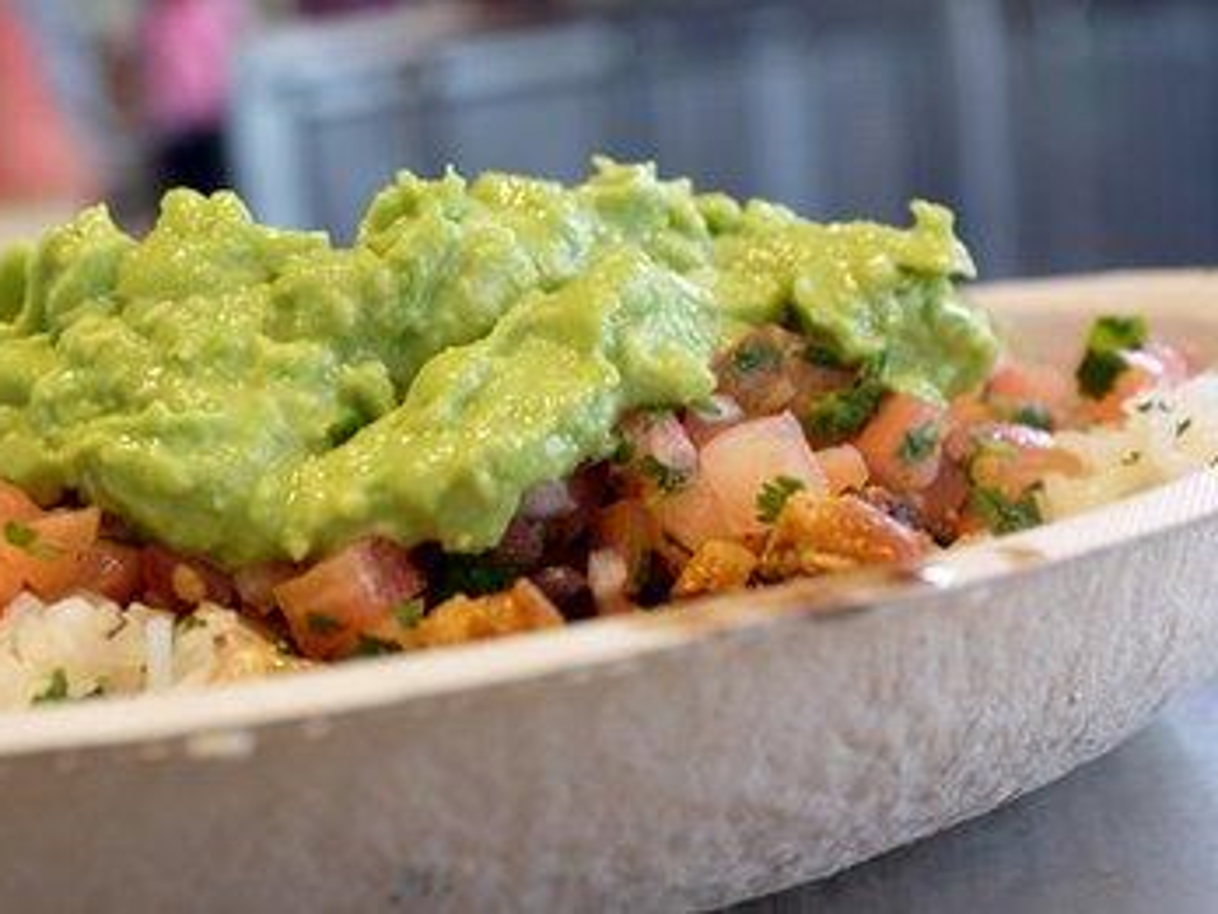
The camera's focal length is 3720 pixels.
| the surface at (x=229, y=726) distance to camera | 282mm |
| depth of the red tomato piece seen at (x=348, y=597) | 336mm |
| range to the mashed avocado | 358mm |
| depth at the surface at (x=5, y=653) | 347mm |
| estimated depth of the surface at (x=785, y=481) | 349mm |
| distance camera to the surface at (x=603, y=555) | 350mm |
